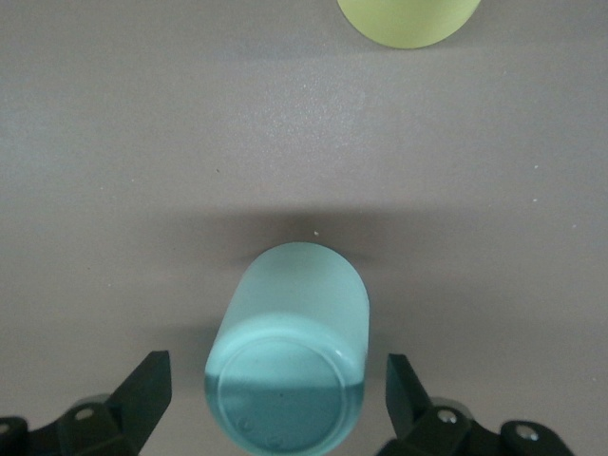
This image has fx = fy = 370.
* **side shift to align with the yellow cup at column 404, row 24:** 2.1 in to the right.
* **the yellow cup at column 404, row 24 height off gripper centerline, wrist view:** 5.9 in up.
